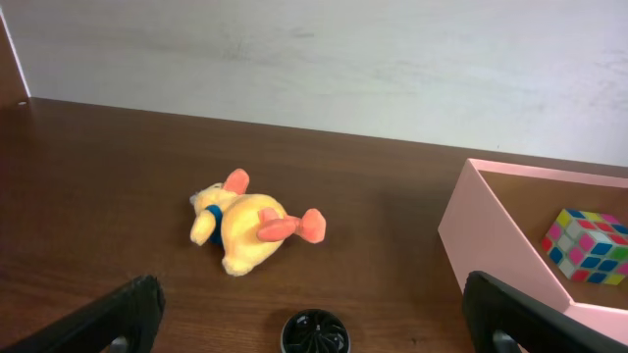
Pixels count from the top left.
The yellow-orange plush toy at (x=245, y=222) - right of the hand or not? no
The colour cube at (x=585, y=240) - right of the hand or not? yes
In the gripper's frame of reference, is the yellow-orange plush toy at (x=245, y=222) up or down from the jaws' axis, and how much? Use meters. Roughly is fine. down: 0.09 m
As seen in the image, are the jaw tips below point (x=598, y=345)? no
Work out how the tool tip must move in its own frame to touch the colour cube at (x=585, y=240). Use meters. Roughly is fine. right: 0.28 m, down: 0.13 m and forward: 0.20 m
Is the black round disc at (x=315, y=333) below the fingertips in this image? yes
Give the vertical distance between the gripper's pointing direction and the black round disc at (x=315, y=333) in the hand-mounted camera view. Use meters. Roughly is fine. down: 0.14 m
